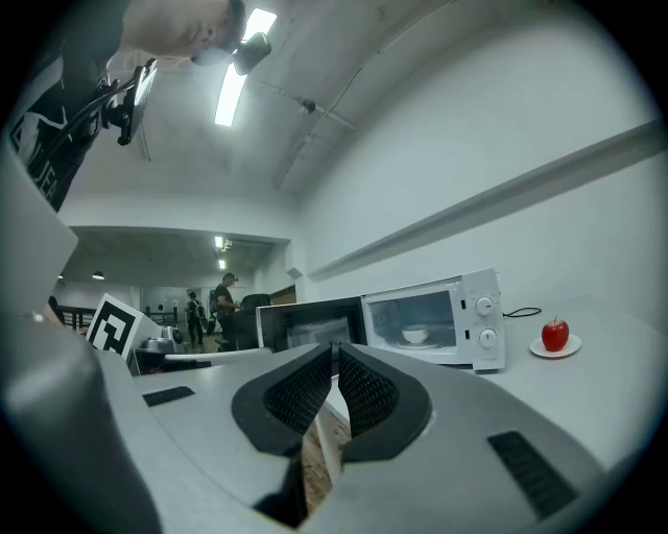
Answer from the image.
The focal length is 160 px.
proximity winner pixel (390, 278) vs pixel (338, 244):
pixel (390, 278)
pixel (413, 186)-to-pixel (265, 261) depth gap:
10.0 ft
greater camera distance (pixel (219, 213), pixel (292, 180)):
pixel (292, 180)
range to pixel (190, 263):
11.6 ft
3D distance between pixel (292, 180) and pixel (265, 261):
8.0 ft
